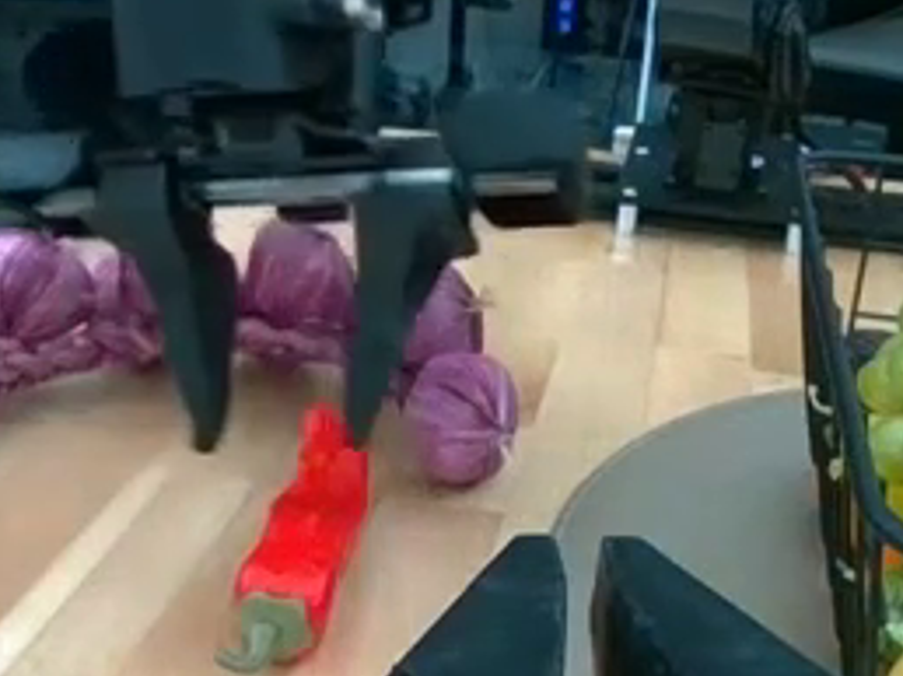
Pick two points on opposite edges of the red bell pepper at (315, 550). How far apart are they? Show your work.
Actual size ≈ 3.0 cm
Edges: (264, 532), (346, 562)
Size in the image = sqrt((346 - 264)^2 + (562 - 532)^2) = 87 px
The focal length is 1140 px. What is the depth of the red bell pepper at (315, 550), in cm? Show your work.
Distance from the camera = focal length * actual size / size in the image = 1140 * 3.0 / 87 = 39.3 cm
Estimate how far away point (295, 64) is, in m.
0.309
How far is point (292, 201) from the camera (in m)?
0.350
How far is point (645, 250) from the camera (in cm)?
74.5
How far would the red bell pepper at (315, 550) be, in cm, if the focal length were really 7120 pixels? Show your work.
Distance from the camera = focal length * actual size / size in the image = 7120 * 3.0 / 87 = 245.5 cm
